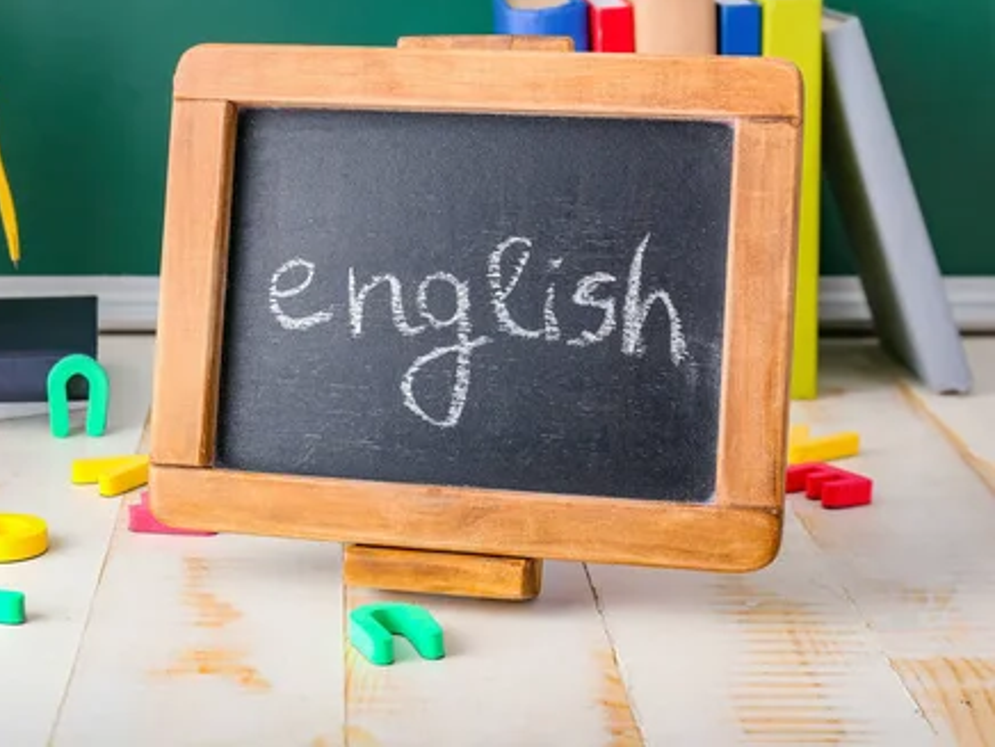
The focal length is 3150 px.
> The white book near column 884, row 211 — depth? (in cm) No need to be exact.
164
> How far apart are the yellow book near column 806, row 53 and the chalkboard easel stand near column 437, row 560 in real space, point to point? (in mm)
429
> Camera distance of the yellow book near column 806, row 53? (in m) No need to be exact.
1.62
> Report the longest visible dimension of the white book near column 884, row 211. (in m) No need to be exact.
0.21
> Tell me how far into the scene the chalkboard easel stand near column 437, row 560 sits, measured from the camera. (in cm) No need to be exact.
133
